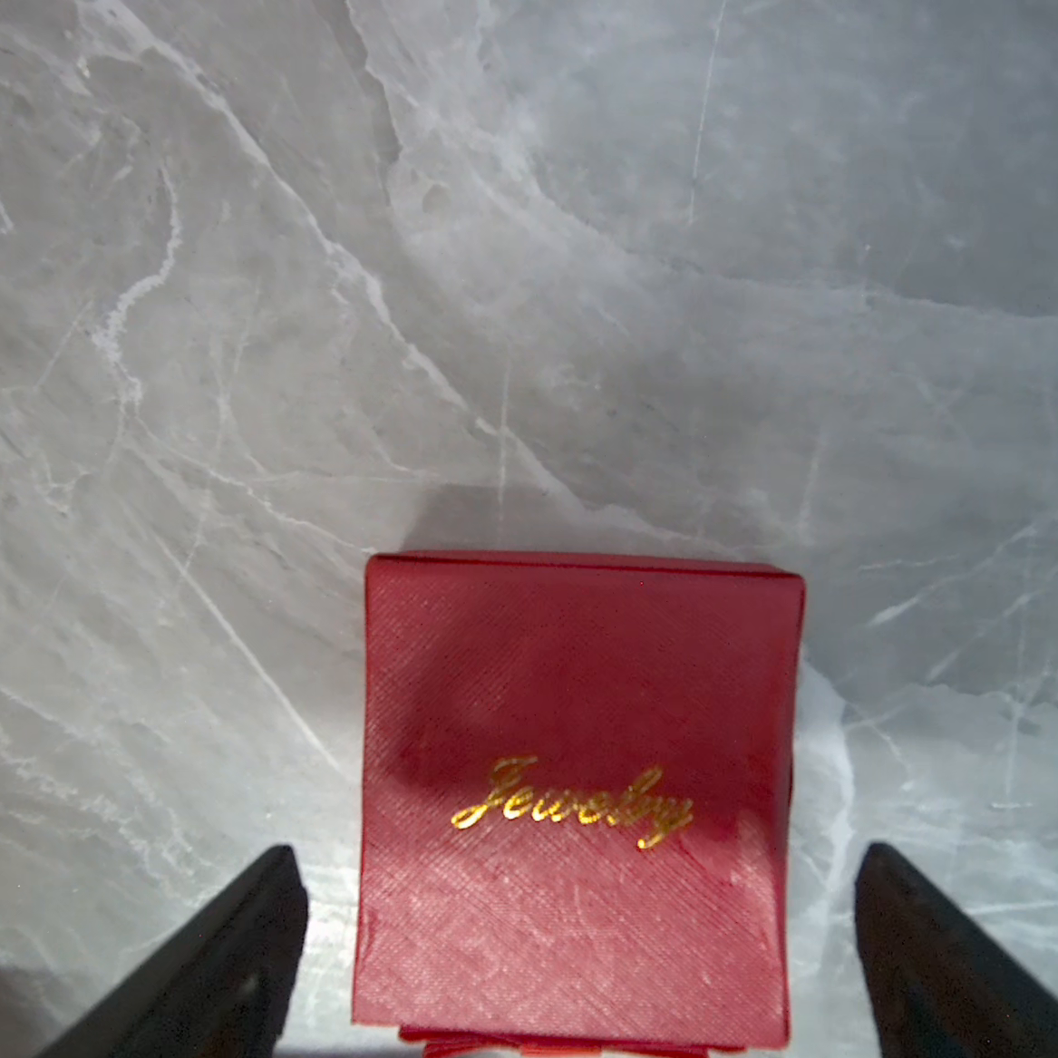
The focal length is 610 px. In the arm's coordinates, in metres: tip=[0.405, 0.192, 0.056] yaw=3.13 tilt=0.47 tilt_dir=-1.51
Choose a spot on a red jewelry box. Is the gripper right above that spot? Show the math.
Red jewelry box: pixel (581, 689)
Where the gripper would land: (585, 815)
Error right in the picture ≈ -0.001 m
Error up in the picture ≈ 0.022 m
Picture right, in the arm's axes = (cos(yaw), sin(yaw)) = (cos(3.13), sin(3.13)) = (-1.000, 0.012)
Picture up, in the arm's axes = (-sin(yaw), cos(yaw)) = (-0.012, -1.000)
Move = error right × picture right + error up × picture up = -0.001 × (-1.000, 0.012) + 0.022 × (-0.012, -1.000) = (0.001, -0.022) m
Goal = tip + move = (0.405, 0.192) + (0.001, -0.022) = (0.406, 0.170) m
Distance to move = √(0.001² + (-0.022)²) = 0.022 m
Lined up (within 0.02 m)? 0.022 ≥ 0.02, so no
